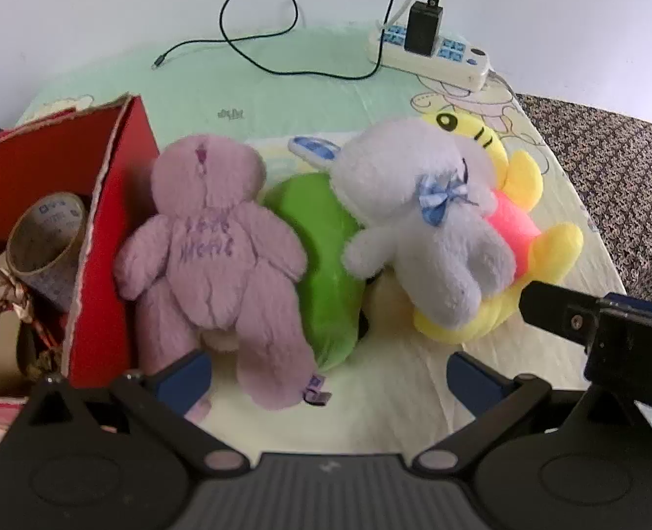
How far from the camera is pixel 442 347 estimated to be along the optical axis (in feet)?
0.825

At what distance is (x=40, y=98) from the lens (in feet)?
1.461

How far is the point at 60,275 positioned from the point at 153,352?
0.132 meters

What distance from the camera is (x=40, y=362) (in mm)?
205

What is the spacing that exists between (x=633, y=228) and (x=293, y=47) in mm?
661

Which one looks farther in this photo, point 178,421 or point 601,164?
point 601,164

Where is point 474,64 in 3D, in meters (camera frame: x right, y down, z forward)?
(0.198, -0.269, 0.406)

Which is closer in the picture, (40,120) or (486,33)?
(40,120)

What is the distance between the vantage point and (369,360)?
246 millimetres

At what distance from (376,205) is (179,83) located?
0.396 m

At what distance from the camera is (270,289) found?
184 mm

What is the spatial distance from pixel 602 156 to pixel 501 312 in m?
0.648

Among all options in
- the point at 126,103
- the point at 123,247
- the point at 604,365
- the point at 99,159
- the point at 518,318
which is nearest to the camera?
the point at 604,365

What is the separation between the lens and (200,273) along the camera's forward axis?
0.571 feet

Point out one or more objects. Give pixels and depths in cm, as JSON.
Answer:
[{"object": "tape roll", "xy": [47, 237], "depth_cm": 27.0}, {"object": "green plush", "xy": [321, 252], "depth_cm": 21.2}, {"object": "pink shirt", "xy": [532, 232], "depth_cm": 21.5}, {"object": "white power strip", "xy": [442, 69], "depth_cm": 41.6}, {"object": "purple bear", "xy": [219, 257], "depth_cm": 17.8}, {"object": "red cardboard box", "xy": [101, 213], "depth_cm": 16.1}]

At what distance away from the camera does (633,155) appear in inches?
23.41

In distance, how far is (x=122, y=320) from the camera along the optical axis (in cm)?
17.4

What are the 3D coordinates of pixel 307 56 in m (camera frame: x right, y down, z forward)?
(-0.027, -0.298, 0.459)
